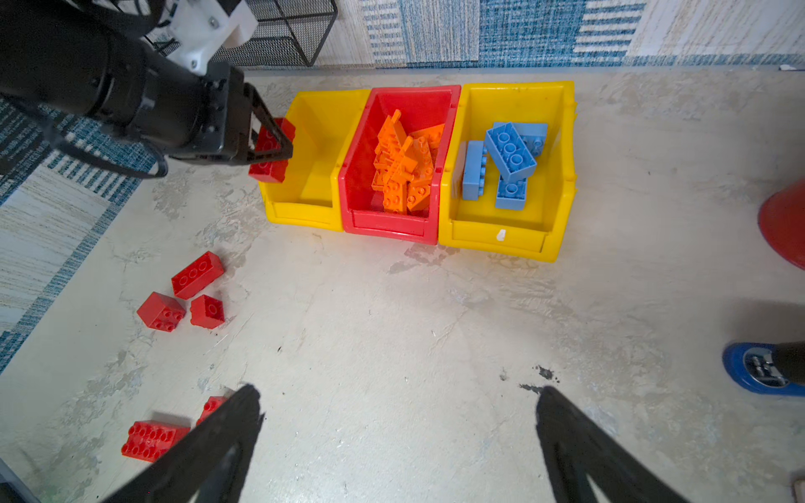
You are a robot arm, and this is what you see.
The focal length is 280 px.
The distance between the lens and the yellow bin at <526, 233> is 0.282 meters.
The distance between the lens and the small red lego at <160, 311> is 0.372 meters.
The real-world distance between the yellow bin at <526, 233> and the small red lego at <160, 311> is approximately 0.459 meters.
